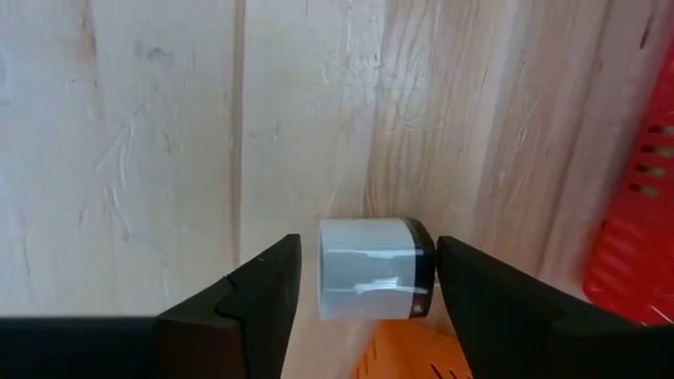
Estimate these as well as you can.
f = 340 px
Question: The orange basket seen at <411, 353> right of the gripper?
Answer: Yes.

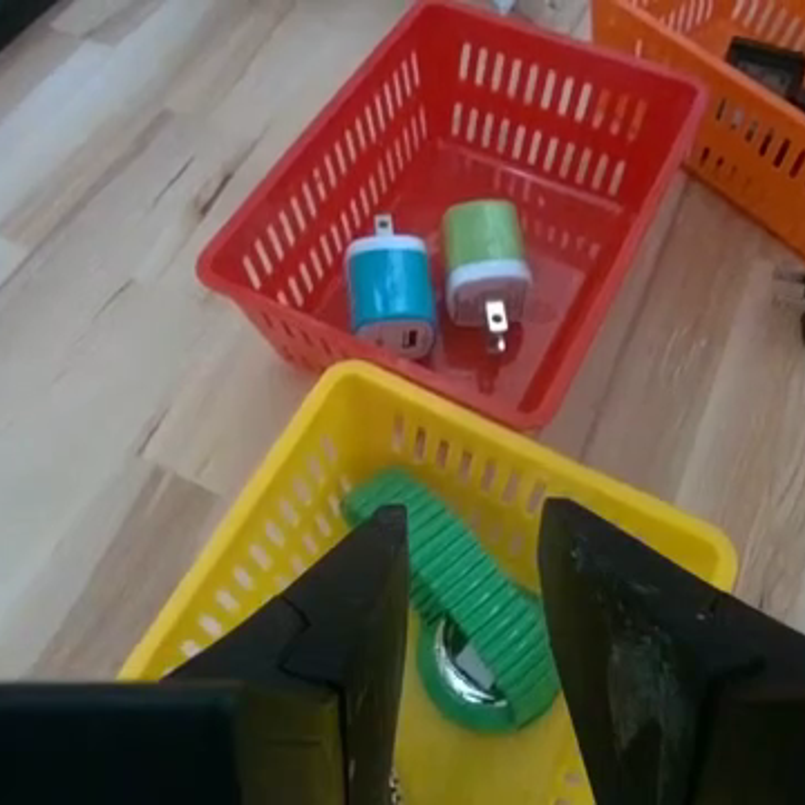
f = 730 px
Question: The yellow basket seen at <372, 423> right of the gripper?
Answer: No.

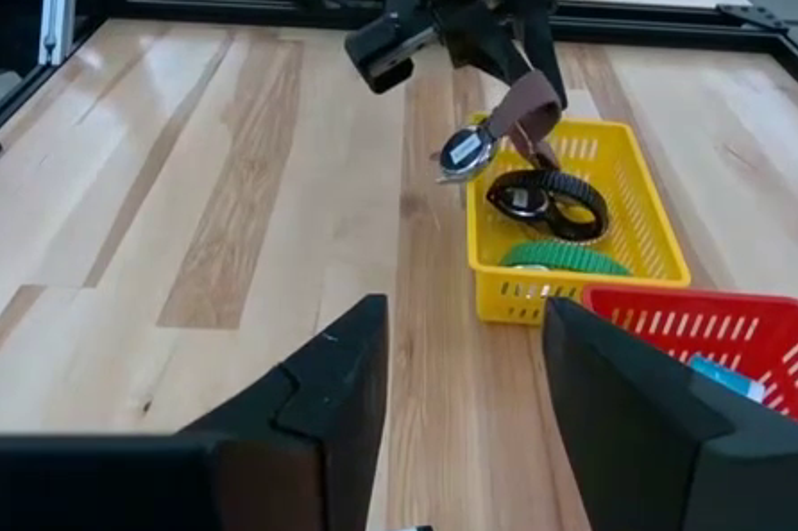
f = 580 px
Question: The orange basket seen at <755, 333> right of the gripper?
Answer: Yes.

